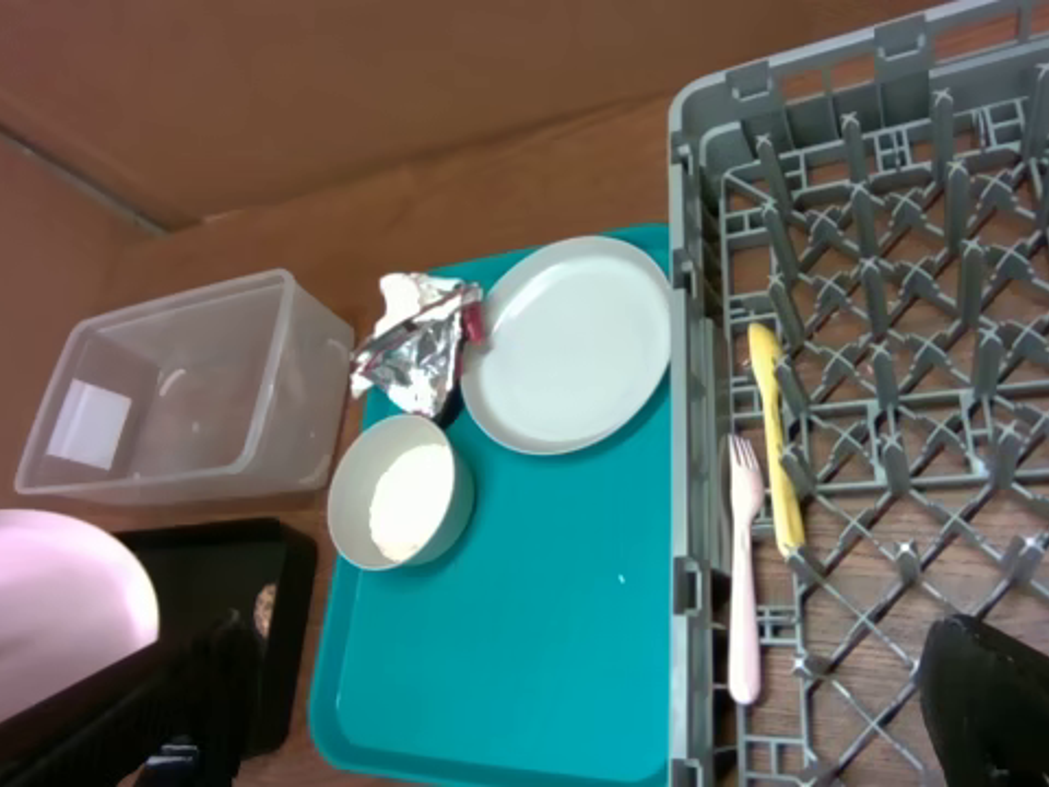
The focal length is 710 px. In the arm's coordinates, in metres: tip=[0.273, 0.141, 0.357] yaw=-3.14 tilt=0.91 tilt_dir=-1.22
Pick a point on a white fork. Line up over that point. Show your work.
White fork: at (748, 484)
Spot straight below the gripper: (848, 684)
Gap right in the picture ≈ -0.042 m
Gap up in the picture ≈ 0.114 m
Picture right, in the arm's axes = (cos(yaw), sin(yaw)) = (cos(-3.14), sin(-3.14)) = (-1.000, -0.002)
Picture up, in the arm's axes = (-sin(yaw), cos(yaw)) = (0.002, -1.000)
Move = gap right × picture right + gap up × picture up = -0.042 × (-1.000, -0.002) + 0.114 × (0.002, -1.000) = (0.042, -0.114) m
Target = tip + move = (0.273, 0.141) + (0.042, -0.114) = (0.315, 0.027) m
Distance to move = √(0.042² + (-0.114)²) = 0.121 m
Lined up before the move (within 0.02 m)? 0.121 ≥ 0.02, so no
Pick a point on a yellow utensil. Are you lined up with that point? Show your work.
Yellow utensil: at (765, 350)
Spot straight below the gripper: (848, 684)
Gap right in the picture ≈ -0.023 m
Gap up in the picture ≈ 0.199 m
Picture right, in the arm's axes = (cos(yaw), sin(yaw)) = (cos(-3.14), sin(-3.14)) = (-1.000, -0.002)
Picture up, in the arm's axes = (-sin(yaw), cos(yaw)) = (0.002, -1.000)
Move = gap right × picture right + gap up × picture up = -0.023 × (-1.000, -0.002) + 0.199 × (0.002, -1.000) = (0.023, -0.199) m
Target = tip + move = (0.273, 0.141) + (0.023, -0.199) = (0.296, -0.058) m
Distance to move = √(0.023² + (-0.199)²) = 0.200 m
Lined up (within 0.02 m)? 0.200 ≥ 0.02, so no
